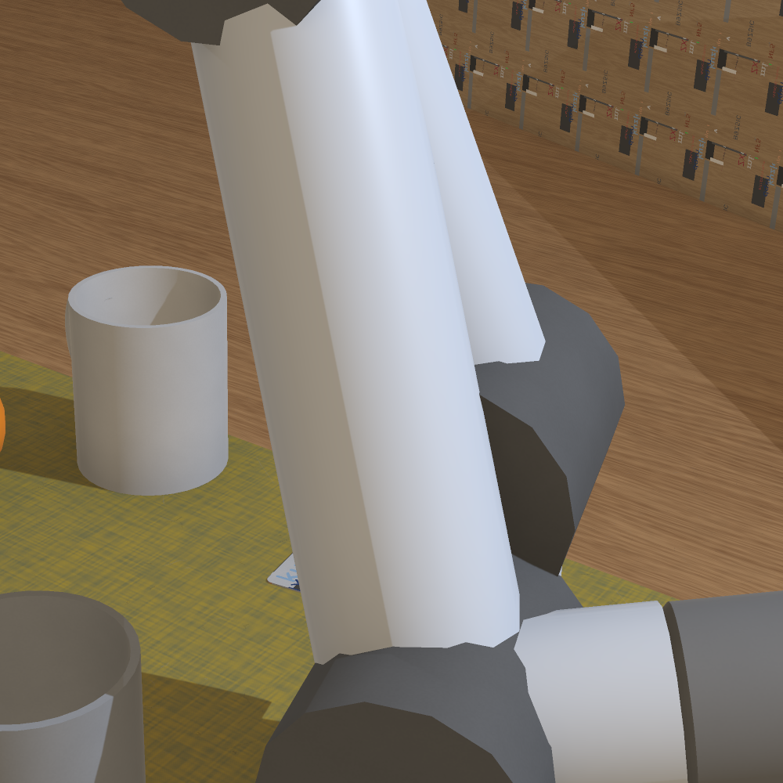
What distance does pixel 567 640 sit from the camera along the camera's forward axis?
0.458 m

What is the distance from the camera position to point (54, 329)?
9.045ft

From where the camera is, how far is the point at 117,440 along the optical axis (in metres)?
0.790

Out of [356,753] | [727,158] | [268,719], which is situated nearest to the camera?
[356,753]

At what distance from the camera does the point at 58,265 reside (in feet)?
9.879

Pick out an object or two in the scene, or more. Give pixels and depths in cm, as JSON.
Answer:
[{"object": "mug", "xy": [149, 378], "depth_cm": 77.3}]

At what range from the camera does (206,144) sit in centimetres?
369.6

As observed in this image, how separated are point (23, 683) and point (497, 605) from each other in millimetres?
184

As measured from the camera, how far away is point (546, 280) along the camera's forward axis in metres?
3.039

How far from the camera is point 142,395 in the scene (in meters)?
0.777

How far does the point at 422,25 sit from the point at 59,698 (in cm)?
26.0

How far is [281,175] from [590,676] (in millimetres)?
166

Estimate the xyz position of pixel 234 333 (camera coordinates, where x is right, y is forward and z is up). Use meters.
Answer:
(-0.273, 2.768, 0.100)

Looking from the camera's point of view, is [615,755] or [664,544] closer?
[615,755]

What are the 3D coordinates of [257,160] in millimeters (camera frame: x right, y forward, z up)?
(-38, 450, 65)

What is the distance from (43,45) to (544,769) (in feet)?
13.936

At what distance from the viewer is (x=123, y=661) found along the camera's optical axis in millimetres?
524

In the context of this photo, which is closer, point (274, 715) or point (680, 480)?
point (274, 715)
